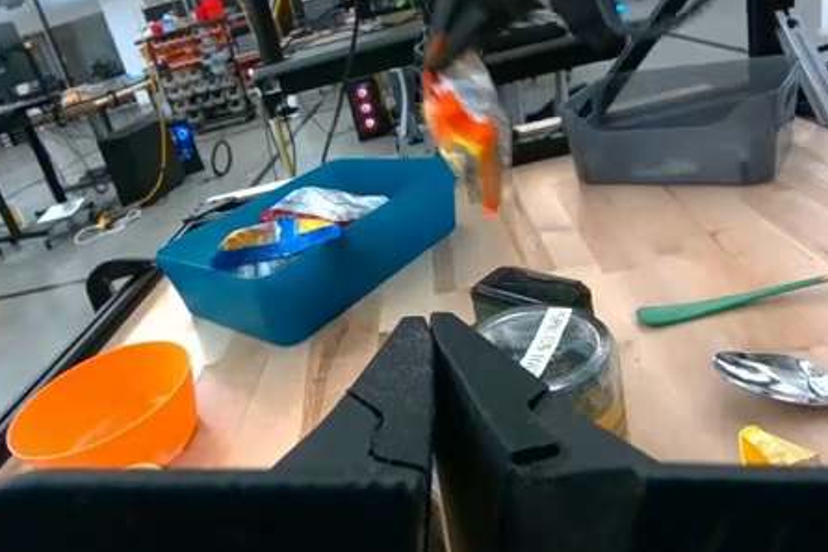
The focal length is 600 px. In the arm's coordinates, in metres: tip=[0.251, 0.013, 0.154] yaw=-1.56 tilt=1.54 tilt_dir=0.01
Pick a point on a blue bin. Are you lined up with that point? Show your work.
Blue bin: pixel (310, 274)
Where the gripper would land if lowered straight down: below the image
Offset right in the image ≈ -0.092 m
Offset up in the image ≈ 0.336 m
Image right, in the arm's axes = (cos(yaw), sin(yaw)) = (cos(-1.56), sin(-1.56)) = (0.011, -1.000)
Image up, in the arm's axes = (-sin(yaw), cos(yaw)) = (1.000, 0.011)
Move = offset right * image right + offset up * image up = -0.092 * (0.011, -1.000) + 0.336 * (1.000, 0.011) = (0.335, 0.096) m
New position = tip + move = (0.251, 0.013) + (0.335, 0.096) = (0.586, 0.109) m
Length of the move = sqrt(0.335^2 + 0.096^2) = 0.348 m
Lined up (within 0.02 m)? 0.348 >= 0.02, so no
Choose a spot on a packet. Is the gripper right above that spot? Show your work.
Packet: pixel (461, 118)
Where the gripper would land if lowered straight down: below the image
Offset right in the image ≈ 0.049 m
Offset up in the image ≈ 0.344 m
Image right, in the arm's axes = (cos(yaw), sin(yaw)) = (cos(-1.56), sin(-1.56)) = (0.011, -1.000)
Image up, in the arm's axes = (-sin(yaw), cos(yaw)) = (1.000, 0.011)
Move = offset right * image right + offset up * image up = 0.049 * (0.011, -1.000) + 0.344 * (1.000, 0.011) = (0.345, -0.045) m
New position = tip + move = (0.251, 0.013) + (0.345, -0.045) = (0.596, -0.032) m
Length of the move = sqrt(0.345^2 + (-0.045)^2) = 0.348 m
Lined up (within 0.02 m)? 0.348 >= 0.02, so no
